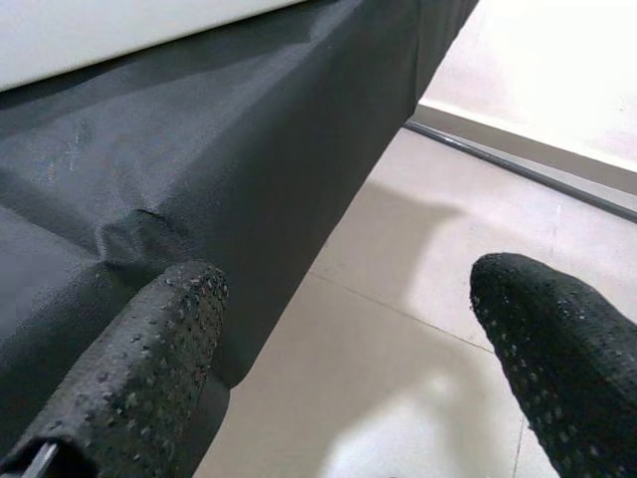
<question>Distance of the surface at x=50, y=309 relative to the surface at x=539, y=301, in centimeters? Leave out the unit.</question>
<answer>12.8</answer>
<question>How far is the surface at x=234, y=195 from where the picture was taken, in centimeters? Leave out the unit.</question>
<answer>15.4</answer>
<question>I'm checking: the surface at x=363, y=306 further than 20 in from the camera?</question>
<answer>Yes</answer>
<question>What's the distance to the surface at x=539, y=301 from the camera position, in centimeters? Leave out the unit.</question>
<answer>7.5</answer>
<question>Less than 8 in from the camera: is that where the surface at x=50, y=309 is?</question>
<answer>Yes</answer>
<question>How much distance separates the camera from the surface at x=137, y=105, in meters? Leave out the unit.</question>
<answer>0.171</answer>
